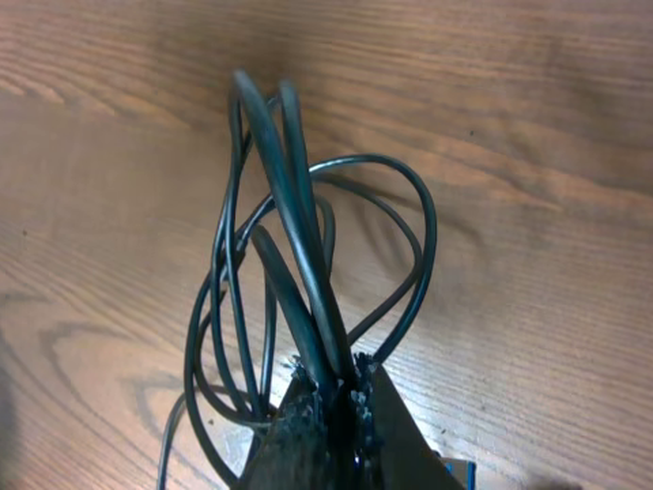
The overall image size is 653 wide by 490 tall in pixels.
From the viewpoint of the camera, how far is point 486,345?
0.274m

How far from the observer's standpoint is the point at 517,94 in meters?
0.285

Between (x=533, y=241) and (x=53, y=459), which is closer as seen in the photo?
(x=533, y=241)

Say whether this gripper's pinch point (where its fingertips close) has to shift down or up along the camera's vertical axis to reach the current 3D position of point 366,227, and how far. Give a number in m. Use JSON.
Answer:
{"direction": "up", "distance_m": 0.046}

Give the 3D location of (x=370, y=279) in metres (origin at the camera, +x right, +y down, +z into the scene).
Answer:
(0.031, 0.024, 0.304)

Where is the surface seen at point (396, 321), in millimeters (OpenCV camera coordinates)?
(47, 51, 293)

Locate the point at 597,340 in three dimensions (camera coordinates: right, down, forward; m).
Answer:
(0.157, 0.055, 0.253)

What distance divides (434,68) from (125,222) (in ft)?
0.928

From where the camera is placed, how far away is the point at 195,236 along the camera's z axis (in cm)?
35.9

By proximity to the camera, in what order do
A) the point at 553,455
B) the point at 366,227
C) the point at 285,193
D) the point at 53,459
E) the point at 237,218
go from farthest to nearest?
the point at 53,459
the point at 237,218
the point at 366,227
the point at 553,455
the point at 285,193

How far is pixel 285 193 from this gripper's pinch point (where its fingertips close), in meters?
0.047

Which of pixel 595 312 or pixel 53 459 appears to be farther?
pixel 53 459

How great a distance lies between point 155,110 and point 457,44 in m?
0.258

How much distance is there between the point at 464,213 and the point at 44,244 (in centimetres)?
38.2

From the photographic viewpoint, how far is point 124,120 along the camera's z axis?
40.1 cm

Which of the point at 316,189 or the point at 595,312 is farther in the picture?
the point at 316,189

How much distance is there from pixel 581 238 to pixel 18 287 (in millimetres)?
479

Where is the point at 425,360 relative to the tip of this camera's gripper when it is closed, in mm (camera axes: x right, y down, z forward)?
(64, 40, 190)

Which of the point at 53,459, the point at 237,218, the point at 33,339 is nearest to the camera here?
the point at 237,218

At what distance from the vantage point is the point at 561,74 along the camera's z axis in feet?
0.910

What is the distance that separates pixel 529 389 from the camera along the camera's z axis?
0.262 meters

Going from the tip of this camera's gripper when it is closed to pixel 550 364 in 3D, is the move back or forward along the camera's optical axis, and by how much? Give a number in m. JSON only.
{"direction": "forward", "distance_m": 0.165}

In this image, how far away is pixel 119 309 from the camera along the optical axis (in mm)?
377

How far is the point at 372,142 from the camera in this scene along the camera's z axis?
1.037 feet

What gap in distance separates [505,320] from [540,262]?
42mm

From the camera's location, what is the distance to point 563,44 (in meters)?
0.279

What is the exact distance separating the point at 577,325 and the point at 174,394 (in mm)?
290
